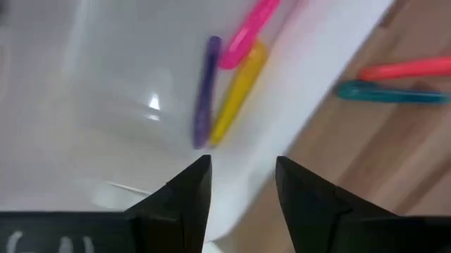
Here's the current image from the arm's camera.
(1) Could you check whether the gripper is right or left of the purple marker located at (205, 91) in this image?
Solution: right
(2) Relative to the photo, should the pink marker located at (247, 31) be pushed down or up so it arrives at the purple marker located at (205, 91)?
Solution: down
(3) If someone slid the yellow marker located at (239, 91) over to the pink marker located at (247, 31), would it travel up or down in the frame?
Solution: up
